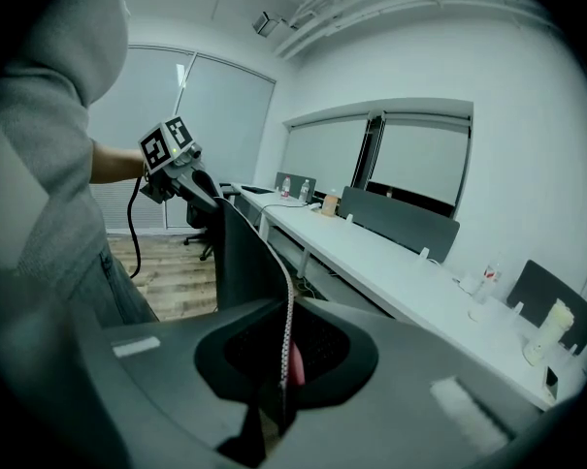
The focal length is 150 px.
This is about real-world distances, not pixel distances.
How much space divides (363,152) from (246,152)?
1.467 meters

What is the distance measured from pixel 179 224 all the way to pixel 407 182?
2535mm

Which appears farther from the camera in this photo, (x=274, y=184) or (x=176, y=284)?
(x=274, y=184)

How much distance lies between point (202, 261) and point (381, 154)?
1960 mm

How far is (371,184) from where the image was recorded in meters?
1.130

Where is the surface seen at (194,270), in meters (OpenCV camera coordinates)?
(-0.924, 0.352, 1.199)

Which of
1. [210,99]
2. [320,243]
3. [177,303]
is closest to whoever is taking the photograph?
[320,243]

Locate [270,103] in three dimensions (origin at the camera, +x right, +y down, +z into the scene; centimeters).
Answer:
(-32.1, -182.7, 157.3)

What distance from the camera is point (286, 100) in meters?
1.645

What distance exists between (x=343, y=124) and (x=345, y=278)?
1.499 m

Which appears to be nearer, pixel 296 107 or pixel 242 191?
pixel 242 191

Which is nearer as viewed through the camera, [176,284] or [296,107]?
[176,284]

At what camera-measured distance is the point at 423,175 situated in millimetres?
790

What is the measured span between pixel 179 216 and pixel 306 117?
6.830ft

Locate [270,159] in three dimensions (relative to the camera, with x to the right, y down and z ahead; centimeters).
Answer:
(-34.0, -109.9, 195.6)

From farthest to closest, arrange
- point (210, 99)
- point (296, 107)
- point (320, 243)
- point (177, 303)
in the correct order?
point (296, 107)
point (210, 99)
point (177, 303)
point (320, 243)

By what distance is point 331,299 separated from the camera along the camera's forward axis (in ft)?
4.111

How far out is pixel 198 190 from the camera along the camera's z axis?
0.226m

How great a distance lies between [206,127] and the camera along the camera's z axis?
4.396 ft

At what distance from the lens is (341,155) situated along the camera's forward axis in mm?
1282

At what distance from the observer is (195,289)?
1021 millimetres

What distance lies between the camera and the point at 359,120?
1.075 meters

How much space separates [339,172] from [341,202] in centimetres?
42.0
